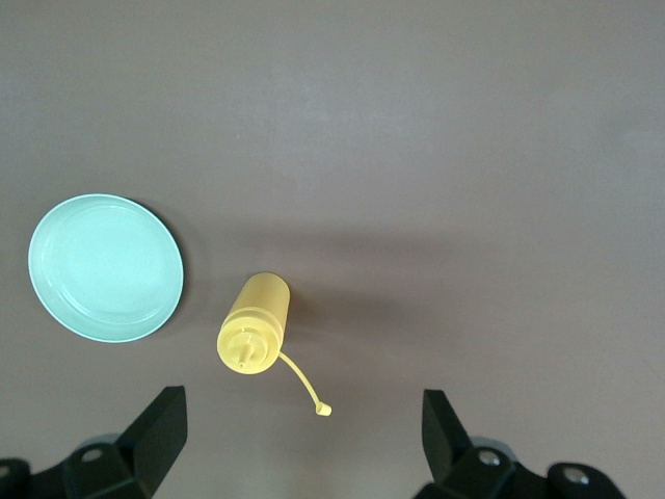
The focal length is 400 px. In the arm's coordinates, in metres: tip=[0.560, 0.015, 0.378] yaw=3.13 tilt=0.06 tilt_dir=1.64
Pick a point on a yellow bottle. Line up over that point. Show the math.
Yellow bottle: pixel (250, 338)
Spot straight below the gripper: (322, 245)
Gap right in the picture ≈ -0.066 m
Gap up in the picture ≈ -0.060 m
Picture right, in the arm's axes = (cos(yaw), sin(yaw)) = (cos(3.13), sin(3.13)) = (-1.000, 0.012)
Picture up, in the arm's axes = (-sin(yaw), cos(yaw)) = (-0.012, -1.000)
Move = gap right * picture right + gap up * picture up = -0.066 * (-1.000, 0.012) + (-0.060) * (-0.012, -1.000) = (0.067, 0.059) m
New position = tip + move = (0.560, 0.015) + (0.067, 0.059) = (0.627, 0.074) m
Length of the move = sqrt(0.067^2 + 0.059^2) = 0.089 m
Lined up already (within 0.02 m)? 0.089 >= 0.02, so no
